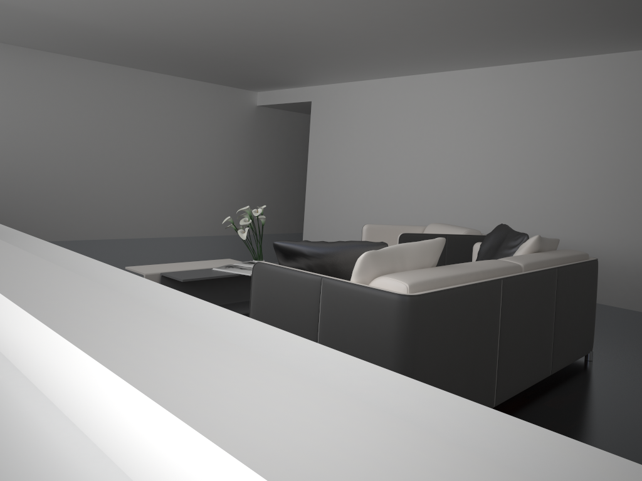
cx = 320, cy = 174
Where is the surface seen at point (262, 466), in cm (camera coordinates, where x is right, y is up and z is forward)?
(-3, -15, 28)

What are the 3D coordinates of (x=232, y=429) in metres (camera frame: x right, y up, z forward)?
(-0.05, -0.15, 0.32)

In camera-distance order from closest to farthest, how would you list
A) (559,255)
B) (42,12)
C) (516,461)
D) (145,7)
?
(516,461) → (559,255) → (145,7) → (42,12)

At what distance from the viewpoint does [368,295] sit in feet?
7.12

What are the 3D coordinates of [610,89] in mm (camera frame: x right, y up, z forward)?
(2890, 849, 5502)

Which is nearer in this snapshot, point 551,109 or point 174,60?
point 551,109

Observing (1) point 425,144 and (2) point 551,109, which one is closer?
(2) point 551,109

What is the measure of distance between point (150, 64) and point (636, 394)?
22.2ft

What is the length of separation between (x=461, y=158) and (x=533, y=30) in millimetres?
2103

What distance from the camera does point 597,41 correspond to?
16.7 feet

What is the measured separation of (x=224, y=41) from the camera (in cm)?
603

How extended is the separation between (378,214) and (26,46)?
5.04m

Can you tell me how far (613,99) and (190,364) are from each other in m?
5.95

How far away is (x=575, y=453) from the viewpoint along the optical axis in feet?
1.46

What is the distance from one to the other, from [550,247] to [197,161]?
6364mm

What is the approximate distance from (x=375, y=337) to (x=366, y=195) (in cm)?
563

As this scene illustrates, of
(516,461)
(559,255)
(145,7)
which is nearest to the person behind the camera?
(516,461)

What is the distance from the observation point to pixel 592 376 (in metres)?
3.27

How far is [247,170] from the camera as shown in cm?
957

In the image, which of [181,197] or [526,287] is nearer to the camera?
[526,287]

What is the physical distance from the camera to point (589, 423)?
261cm

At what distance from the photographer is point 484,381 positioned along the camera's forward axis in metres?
2.50

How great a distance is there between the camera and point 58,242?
24.1 ft
